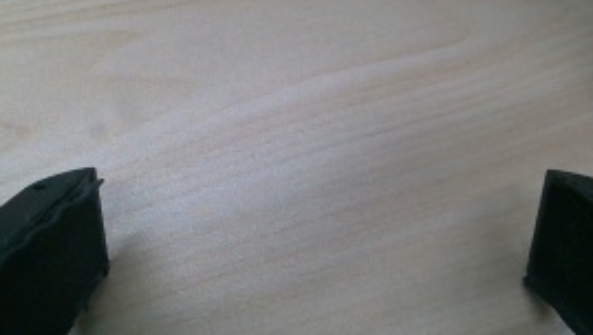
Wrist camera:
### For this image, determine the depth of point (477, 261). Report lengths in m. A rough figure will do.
0.10

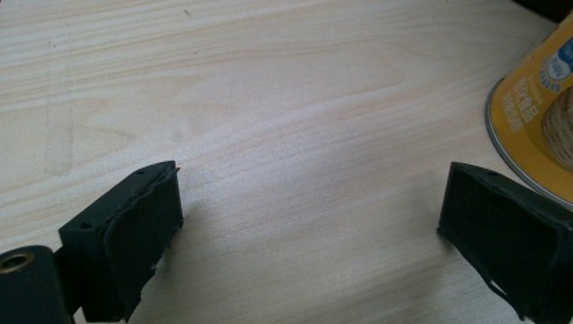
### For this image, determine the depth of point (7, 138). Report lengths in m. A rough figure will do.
0.11

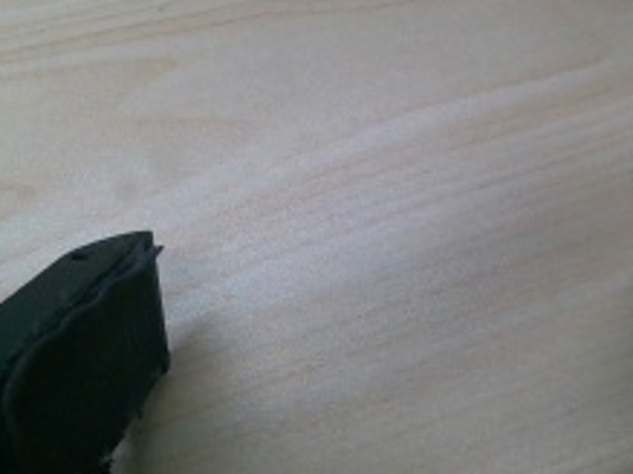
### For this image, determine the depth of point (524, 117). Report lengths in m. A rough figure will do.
0.12

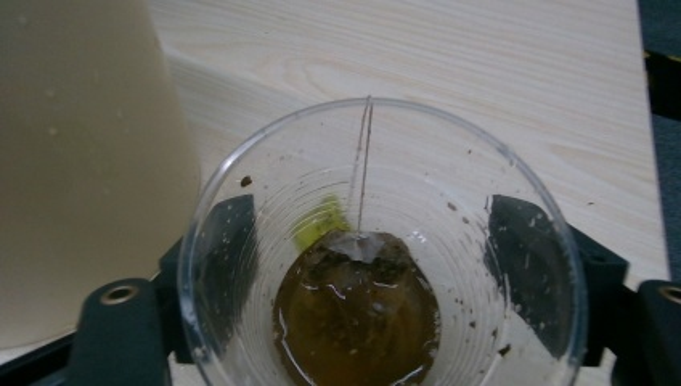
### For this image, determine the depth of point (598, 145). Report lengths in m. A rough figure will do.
0.20

